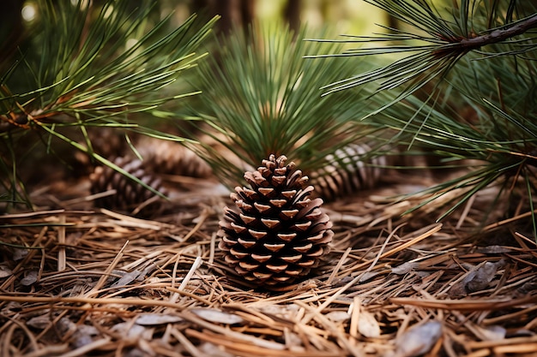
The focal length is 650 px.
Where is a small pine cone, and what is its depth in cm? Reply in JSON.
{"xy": [274, 227], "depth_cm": 39.7}
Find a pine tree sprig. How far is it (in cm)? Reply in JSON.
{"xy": [273, 103], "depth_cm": 46.4}
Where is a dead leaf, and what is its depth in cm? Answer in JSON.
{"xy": [218, 316], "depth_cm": 35.3}
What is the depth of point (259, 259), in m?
0.390
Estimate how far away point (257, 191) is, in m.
0.402
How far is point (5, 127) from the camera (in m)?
0.443
